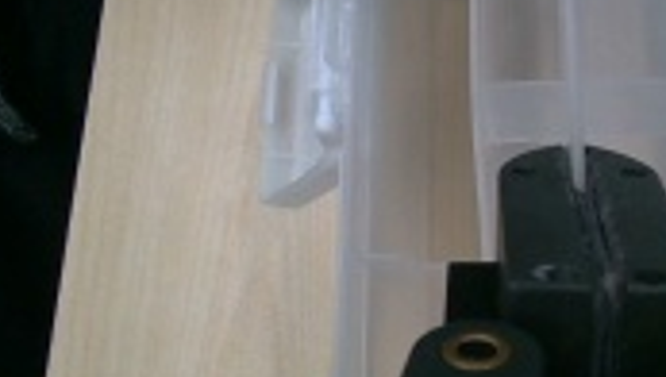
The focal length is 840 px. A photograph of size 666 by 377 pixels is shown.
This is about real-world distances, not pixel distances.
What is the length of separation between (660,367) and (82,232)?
0.870 feet

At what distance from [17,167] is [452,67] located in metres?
0.20

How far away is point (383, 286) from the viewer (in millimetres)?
280

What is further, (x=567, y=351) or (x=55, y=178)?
(x=55, y=178)

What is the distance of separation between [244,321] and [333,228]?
4.2 cm

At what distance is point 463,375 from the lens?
2.68 inches

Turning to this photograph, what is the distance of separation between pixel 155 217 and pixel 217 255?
0.090 feet

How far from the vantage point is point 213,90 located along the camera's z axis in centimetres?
31.8

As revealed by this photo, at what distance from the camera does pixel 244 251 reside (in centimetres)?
29.7

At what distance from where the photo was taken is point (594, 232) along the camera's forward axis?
8.8cm

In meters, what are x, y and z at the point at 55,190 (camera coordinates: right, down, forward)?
(-0.115, 0.000, 0.383)

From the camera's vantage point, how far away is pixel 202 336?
0.29 metres

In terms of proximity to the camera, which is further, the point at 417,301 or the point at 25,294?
the point at 25,294

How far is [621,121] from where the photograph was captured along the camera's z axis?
252mm

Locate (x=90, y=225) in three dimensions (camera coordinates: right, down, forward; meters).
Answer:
(-0.082, 0.012, 0.313)

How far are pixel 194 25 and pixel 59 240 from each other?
117 mm

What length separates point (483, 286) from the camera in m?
0.09

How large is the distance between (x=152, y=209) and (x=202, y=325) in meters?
0.05

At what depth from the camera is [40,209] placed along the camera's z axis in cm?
38.4

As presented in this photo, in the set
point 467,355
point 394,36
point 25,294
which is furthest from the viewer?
point 25,294

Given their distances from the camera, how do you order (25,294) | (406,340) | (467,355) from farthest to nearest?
1. (25,294)
2. (406,340)
3. (467,355)

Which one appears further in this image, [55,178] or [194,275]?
[55,178]

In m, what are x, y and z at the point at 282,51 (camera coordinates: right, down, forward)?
(-0.014, -0.041, 0.255)
